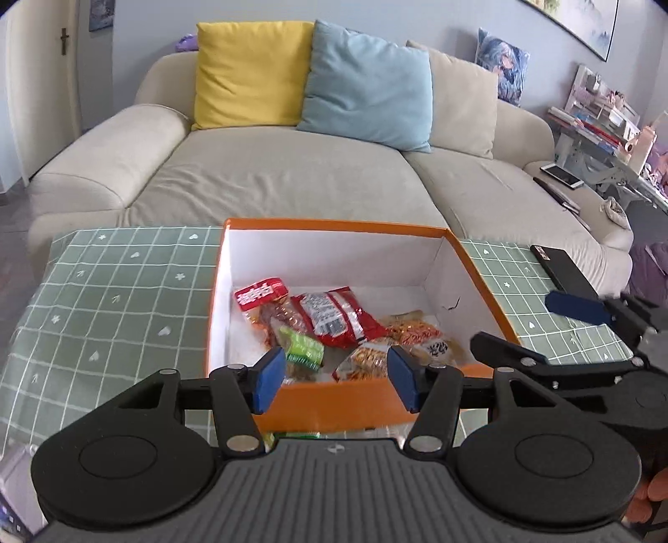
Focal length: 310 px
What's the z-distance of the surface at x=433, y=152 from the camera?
~0.969 meters
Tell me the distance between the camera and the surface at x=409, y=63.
~0.859 meters
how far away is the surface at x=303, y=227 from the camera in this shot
~0.369 meters
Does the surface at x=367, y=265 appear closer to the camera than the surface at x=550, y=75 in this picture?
yes
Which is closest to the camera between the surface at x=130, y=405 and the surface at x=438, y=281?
the surface at x=130, y=405
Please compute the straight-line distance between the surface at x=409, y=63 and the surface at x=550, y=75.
~1.059 meters
